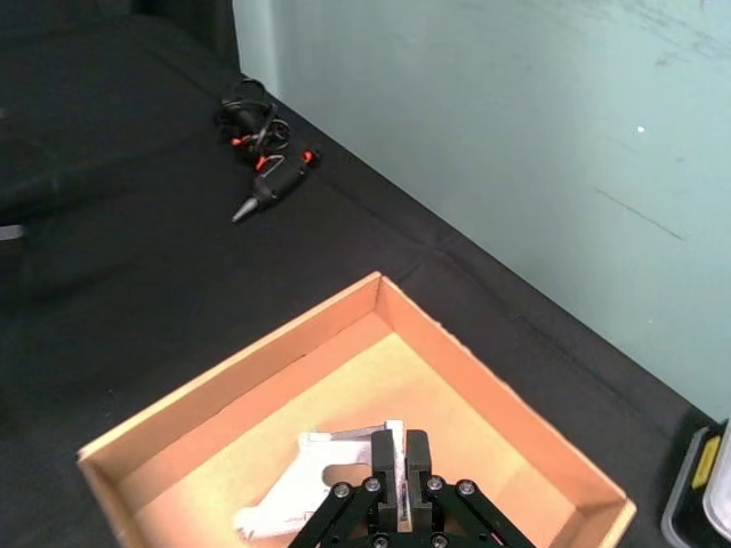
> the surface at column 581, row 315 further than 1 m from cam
No.
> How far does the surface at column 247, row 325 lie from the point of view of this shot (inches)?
12.6 in from the camera.
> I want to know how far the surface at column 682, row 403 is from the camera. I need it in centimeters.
It's roughly 32.2 cm from the lens.
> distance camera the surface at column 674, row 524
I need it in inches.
It's about 10.1 in away.
